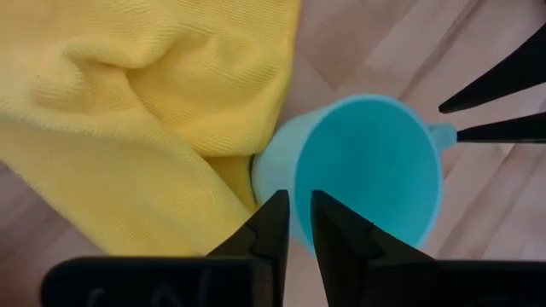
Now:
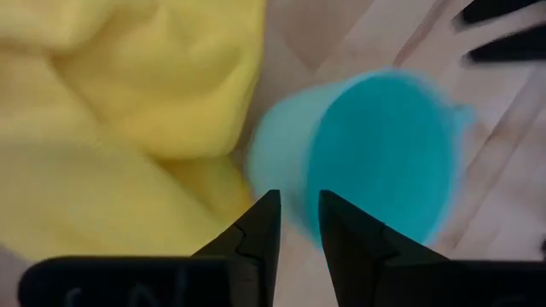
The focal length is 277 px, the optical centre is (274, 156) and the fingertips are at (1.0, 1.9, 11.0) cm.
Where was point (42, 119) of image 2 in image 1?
[121, 119]
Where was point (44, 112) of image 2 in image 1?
[123, 113]
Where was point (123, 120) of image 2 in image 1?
[179, 123]
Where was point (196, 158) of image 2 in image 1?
[233, 155]
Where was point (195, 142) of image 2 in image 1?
[233, 144]
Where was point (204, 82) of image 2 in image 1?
[242, 96]
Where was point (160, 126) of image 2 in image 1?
[206, 130]
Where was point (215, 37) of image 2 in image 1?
[253, 60]
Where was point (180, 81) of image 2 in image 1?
[224, 95]
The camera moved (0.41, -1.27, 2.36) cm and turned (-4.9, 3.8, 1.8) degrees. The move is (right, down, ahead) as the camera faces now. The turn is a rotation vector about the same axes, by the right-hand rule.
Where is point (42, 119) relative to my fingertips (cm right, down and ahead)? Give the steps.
Same point in image 1: (121, 119)
Lens distortion: small
Without the rotation = (121, 119) rotated by (4.9, -3.8, -1.8) degrees = (92, 98)
Disparity in x = 92 - 42 = 50 px
Pixels from centre = 92 - 274 = -182 px
Depth = (focal length * move right - pixels from centre * move ahead) / disparity = (277 * 0.41 - (-182) * 2.36) / 50 = (113.57 - (-429.52)) / 50 = 543.09 / 50 = 10.9 cm
Right of the camera ~ -9.3 cm
Down from the camera ~ -1.4 cm
From the fingertips = (right, down, depth) - fingertips = (-9.3, -1.4, 10.9) - (1.0, 1.9, 11.0) = (-10.3, -3.3, -0.1) cm
Between the fingers? no
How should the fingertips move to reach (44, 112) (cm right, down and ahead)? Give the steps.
Same point in image 1: (123, 113)
Lens distortion: small
Without the rotation = (123, 113) rotated by (4.9, -3.8, -1.8) degrees = (94, 91)
Disparity in x = 94 - 44 = 50 px
Pixels from centre = 94 - 274 = -180 px
Depth = (focal length * move right - pixels from centre * move ahead) / disparity = (277 * 0.41 - (-180) * 2.36) / 50 = (113.57 - (-424.8)) / 50 = 538.37 / 50 = 10.8 cm
Right of the camera = (x - centre x) * depth / focal length = (44 - 274) * 10.8 / 277 = -9.0 cm
Down from the camera = (y - centre y) * depth / focal length = (112 - 156) * 10.8 / 277 = -1.7 cm
From the fingertips = (right, down, depth) - fingertips = (-9.0, -1.7, 10.8) - (1.0, 1.9, 11.0) = (-10.0, -3.6, -0.2) cm
Between the fingers? no
